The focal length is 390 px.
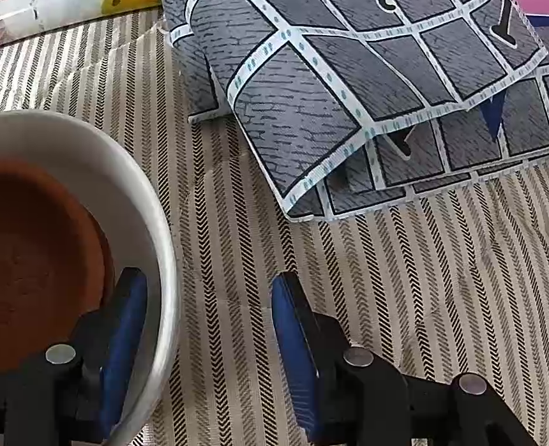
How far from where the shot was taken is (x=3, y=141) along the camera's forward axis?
10.7 cm

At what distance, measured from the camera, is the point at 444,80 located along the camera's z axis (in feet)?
0.511

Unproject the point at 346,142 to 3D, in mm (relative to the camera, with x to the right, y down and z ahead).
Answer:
(21, -22, 108)

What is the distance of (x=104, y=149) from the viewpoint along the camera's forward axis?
0.104 metres

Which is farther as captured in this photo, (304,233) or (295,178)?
(304,233)

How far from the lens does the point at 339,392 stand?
3.03 inches

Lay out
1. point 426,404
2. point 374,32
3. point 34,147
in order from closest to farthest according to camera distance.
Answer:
point 426,404 → point 34,147 → point 374,32

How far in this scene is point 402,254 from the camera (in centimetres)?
15.5

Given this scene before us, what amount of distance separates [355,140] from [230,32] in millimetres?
59

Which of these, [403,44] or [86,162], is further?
[403,44]

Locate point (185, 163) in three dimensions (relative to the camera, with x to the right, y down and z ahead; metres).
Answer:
(-0.038, -0.025, 0.165)

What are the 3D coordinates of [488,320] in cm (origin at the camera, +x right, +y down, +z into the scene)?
(9.2, 4.3, 14.6)

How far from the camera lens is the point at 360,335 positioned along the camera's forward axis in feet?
0.471

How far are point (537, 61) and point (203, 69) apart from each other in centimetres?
17.0

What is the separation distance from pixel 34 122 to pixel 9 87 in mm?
115

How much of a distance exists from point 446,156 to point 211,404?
14.3 centimetres

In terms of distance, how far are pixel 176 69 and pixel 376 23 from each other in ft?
0.335

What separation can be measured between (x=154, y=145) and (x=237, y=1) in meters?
0.076

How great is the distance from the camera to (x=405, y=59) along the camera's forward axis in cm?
14.7

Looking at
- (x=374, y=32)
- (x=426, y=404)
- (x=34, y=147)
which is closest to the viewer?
(x=426, y=404)

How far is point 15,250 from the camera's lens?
10.7 cm

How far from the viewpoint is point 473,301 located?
14.9cm

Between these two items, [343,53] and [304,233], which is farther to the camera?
[304,233]
